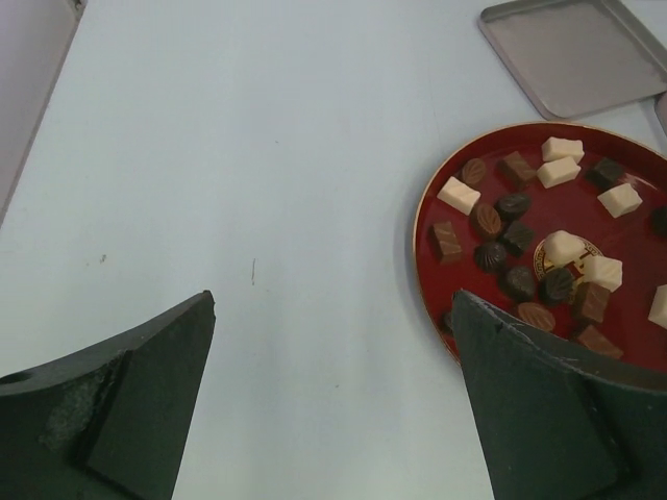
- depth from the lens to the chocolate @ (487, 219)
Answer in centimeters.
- approximately 37.5 cm
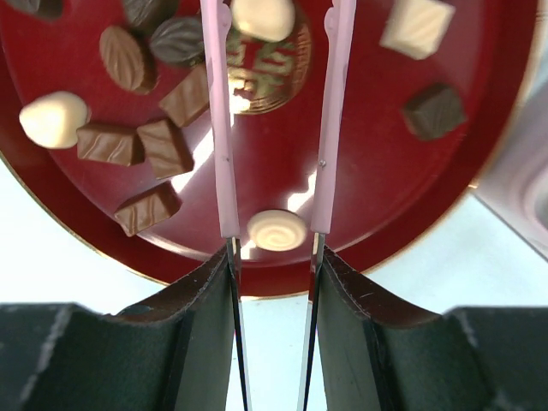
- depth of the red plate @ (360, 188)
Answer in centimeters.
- approximately 22.1 cm
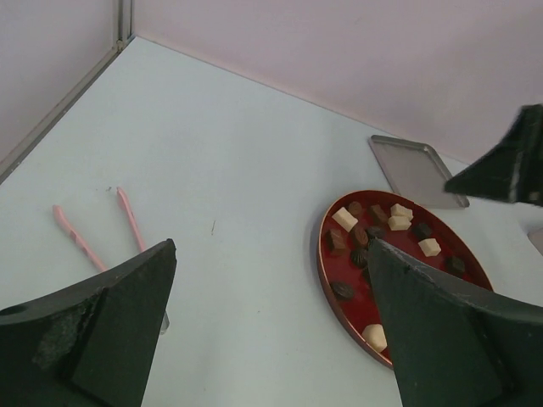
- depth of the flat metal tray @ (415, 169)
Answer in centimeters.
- approximately 70.3 cm
